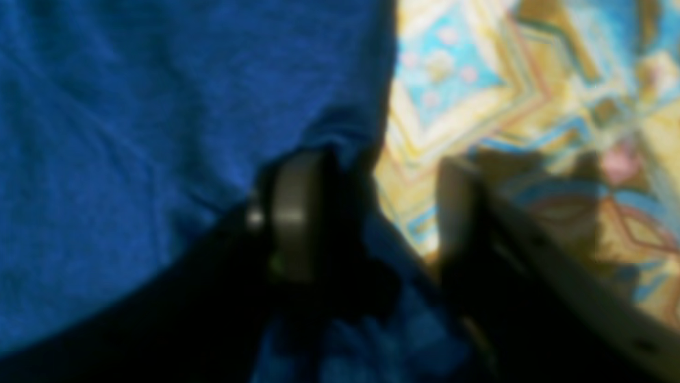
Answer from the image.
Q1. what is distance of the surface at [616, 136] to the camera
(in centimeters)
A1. 9.9 centimeters

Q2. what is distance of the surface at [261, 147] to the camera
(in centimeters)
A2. 10.4 centimeters

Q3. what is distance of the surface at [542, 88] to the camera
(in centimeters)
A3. 10.1 centimeters

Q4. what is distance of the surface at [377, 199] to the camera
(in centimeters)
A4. 10.2 centimeters

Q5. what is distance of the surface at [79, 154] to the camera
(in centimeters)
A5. 11.2 centimeters

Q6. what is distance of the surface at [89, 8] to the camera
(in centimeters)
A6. 10.6 centimeters

